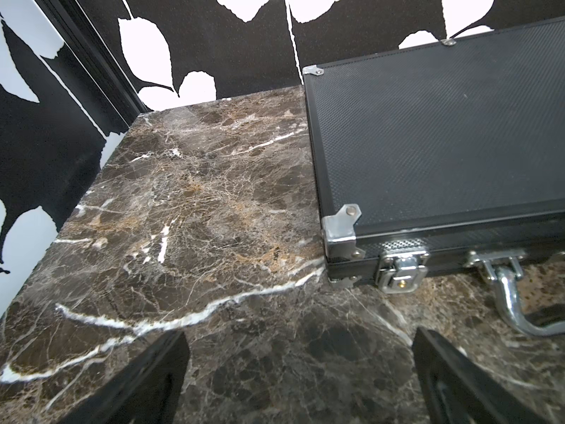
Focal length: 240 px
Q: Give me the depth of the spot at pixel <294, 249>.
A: 194 millimetres
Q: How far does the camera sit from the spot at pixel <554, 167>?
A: 121 millimetres
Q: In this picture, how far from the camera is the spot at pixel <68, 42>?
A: 343 millimetres
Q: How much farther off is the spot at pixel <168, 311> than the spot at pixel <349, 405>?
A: 58 millimetres
